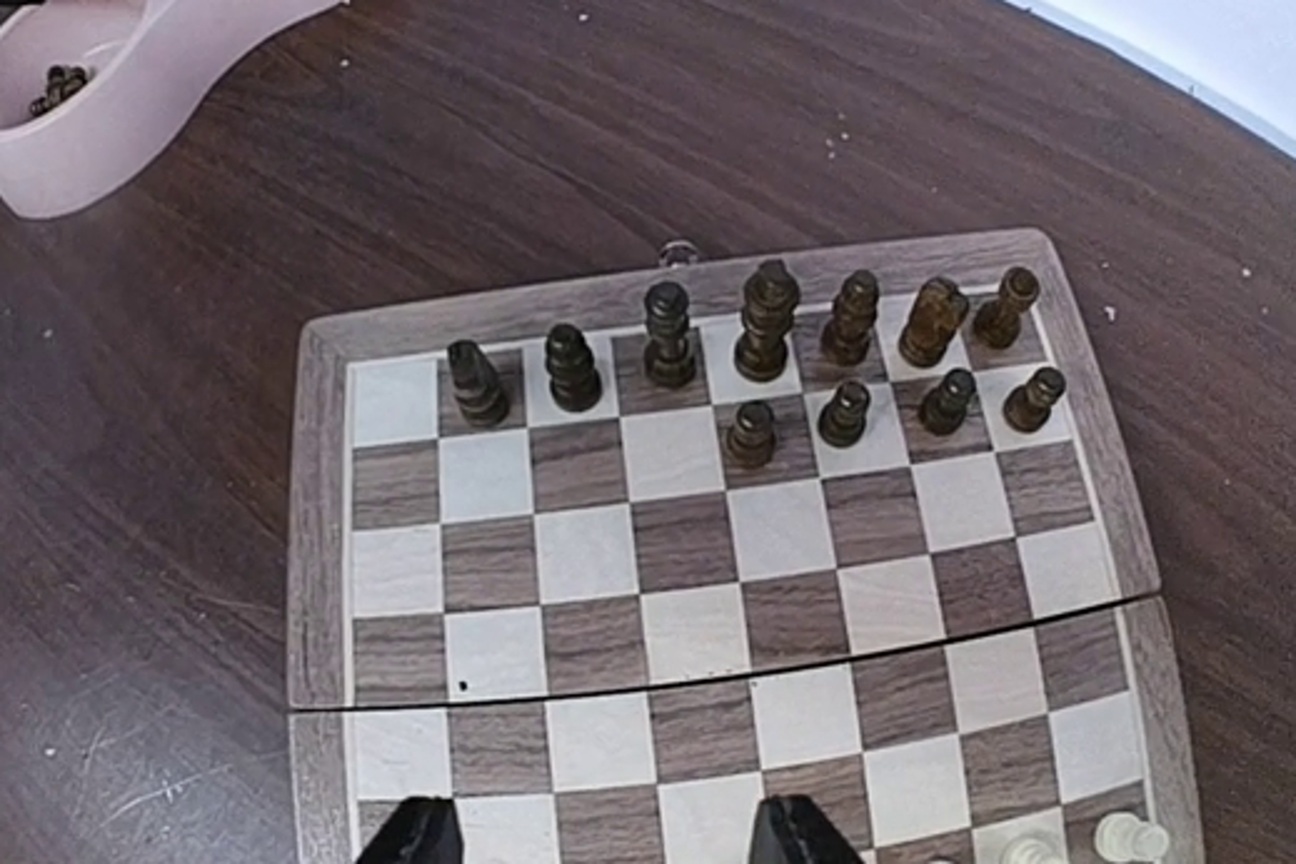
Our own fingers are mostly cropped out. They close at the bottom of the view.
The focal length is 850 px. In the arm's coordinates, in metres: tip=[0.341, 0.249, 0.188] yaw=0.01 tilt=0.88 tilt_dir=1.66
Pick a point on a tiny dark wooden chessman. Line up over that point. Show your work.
Tiny dark wooden chessman: pixel (997, 320)
Going straight down, the gripper lands at: (657, 805)
Error right in the picture ≈ 0.124 m
Error up in the picture ≈ 0.145 m
Picture right, in the arm's axes = (cos(yaw), sin(yaw)) = (cos(0.01), sin(0.01)) = (1.000, 0.010)
Picture up, in the arm's axes = (-sin(yaw), cos(yaw)) = (-0.010, 1.000)
Move = error right × picture right + error up × picture up = 0.124 × (1.000, 0.010) + 0.145 × (-0.010, 1.000) = (0.123, 0.146) m
New position = tip + move = (0.341, 0.249) + (0.123, 0.146) = (0.464, 0.395) m
Distance to move = √(0.123² + 0.146²) = 0.191 m
Already lined up (within 0.02 m)? 0.191 ≥ 0.02, so no
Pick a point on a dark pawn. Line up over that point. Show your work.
Dark pawn: pixel (1025, 408)
Going straight down, the gripper lands at: (657, 805)
Error right in the picture ≈ 0.127 m
Error up in the picture ≈ 0.113 m
Picture right, in the arm's axes = (cos(yaw), sin(yaw)) = (cos(0.01), sin(0.01)) = (1.000, 0.010)
Picture up, in the arm's axes = (-sin(yaw), cos(yaw)) = (-0.010, 1.000)
Move = error right × picture right + error up × picture up = 0.127 × (1.000, 0.010) + 0.113 × (-0.010, 1.000) = (0.126, 0.114) m
New position = tip + move = (0.341, 0.249) + (0.126, 0.114) = (0.467, 0.363) m
Distance to move = √(0.126² + 0.114²) = 0.170 m
Already lined up (within 0.02 m)? 0.170 ≥ 0.02, so no
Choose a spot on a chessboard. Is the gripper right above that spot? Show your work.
Chessboard: pixel (538, 575)
Going straight down, the gripper lands at: (657, 805)
Error right in the picture ≈ -0.034 m
Error up in the picture ≈ 0.071 m
Picture right, in the arm's axes = (cos(yaw), sin(yaw)) = (cos(0.01), sin(0.01)) = (1.000, 0.010)
Picture up, in the arm's axes = (-sin(yaw), cos(yaw)) = (-0.010, 1.000)
Move = error right × picture right + error up × picture up = -0.034 × (1.000, 0.010) + 0.071 × (-0.010, 1.000) = (-0.035, 0.071) m
New position = tip + move = (0.341, 0.249) + (-0.035, 0.071) = (0.306, 0.320) m
Distance to move = √((-0.035)² + 0.071²) = 0.079 m
Lined up (within 0.02 m)? 0.079 ≥ 0.02, so no
